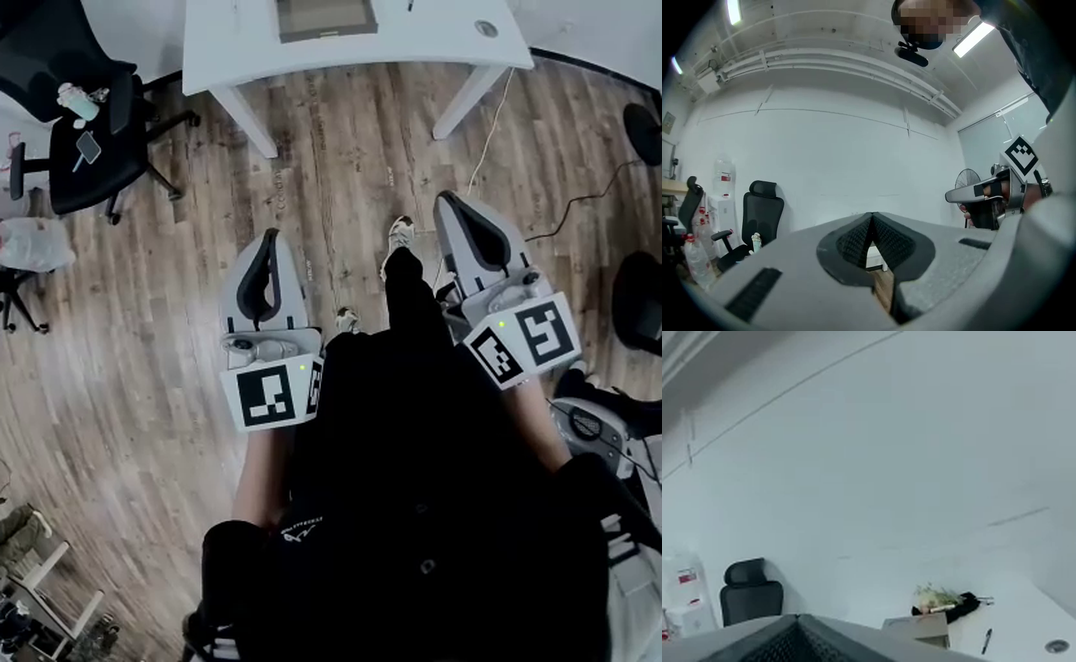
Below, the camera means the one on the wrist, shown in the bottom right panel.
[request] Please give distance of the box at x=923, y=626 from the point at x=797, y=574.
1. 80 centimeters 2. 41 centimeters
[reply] 1
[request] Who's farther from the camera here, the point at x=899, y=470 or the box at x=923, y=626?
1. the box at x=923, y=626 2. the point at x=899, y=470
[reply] 2
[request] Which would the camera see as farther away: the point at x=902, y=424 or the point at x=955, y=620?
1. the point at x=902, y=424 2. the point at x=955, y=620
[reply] 1
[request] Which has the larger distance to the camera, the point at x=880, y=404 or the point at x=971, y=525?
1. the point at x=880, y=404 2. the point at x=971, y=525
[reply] 1
